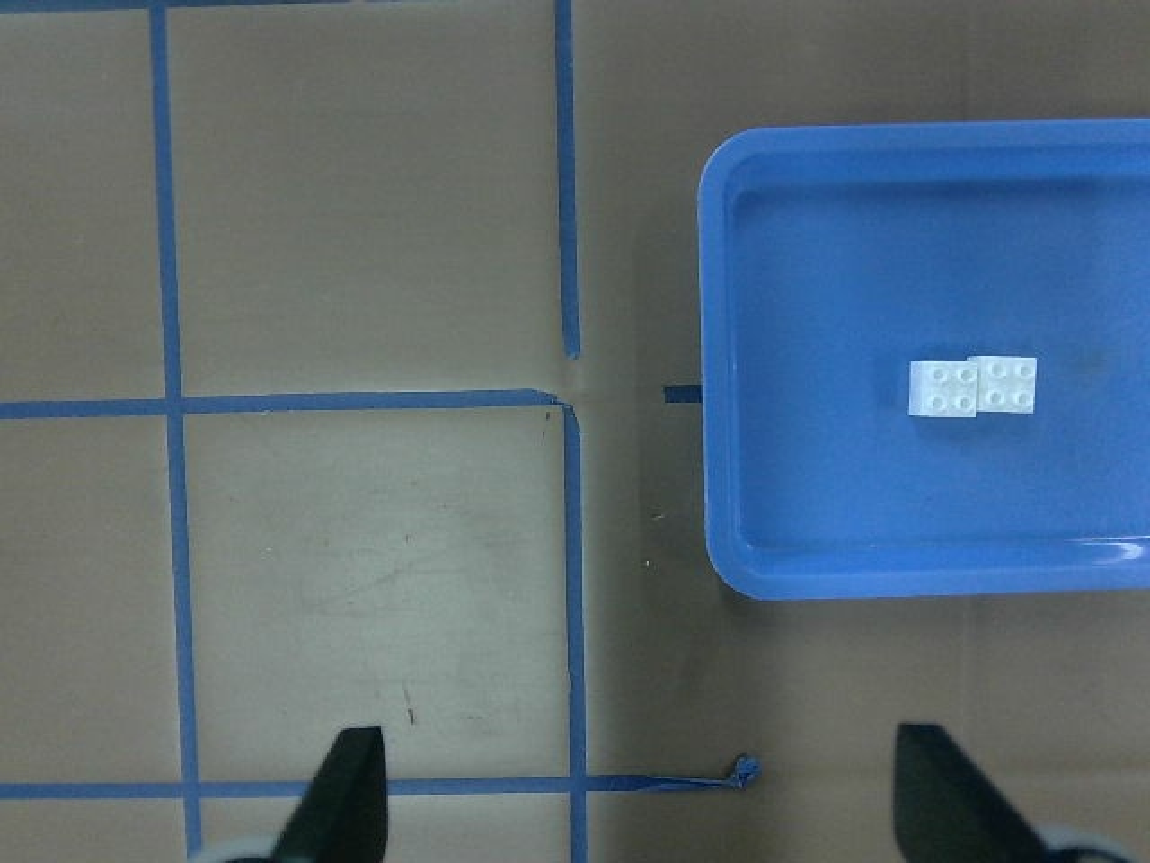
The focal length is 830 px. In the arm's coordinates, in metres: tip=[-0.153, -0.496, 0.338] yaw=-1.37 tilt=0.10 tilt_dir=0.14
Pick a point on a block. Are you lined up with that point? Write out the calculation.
Block: at (944, 387)
Going straight down, the gripper lands at: (602, 522)
Offset right in the picture: about 0.198 m
Offset up in the picture: about 0.076 m
Picture right, in the arm's axes = (cos(yaw), sin(yaw)) = (cos(-1.37), sin(-1.37)) = (0.199, -0.980)
Picture up, in the arm's axes = (-sin(yaw), cos(yaw)) = (0.980, 0.199)
Move = offset right * picture right + offset up * picture up = 0.198 * (0.199, -0.980) + 0.076 * (0.980, 0.199) = (0.114, -0.179) m
Target = tip + move = (-0.153, -0.496) + (0.114, -0.179) = (-0.039, -0.675) m
Distance to move = sqrt(0.114^2 + (-0.179)^2) = 0.212 m
Lined up (within 0.02 m)? 0.212 >= 0.02, so no
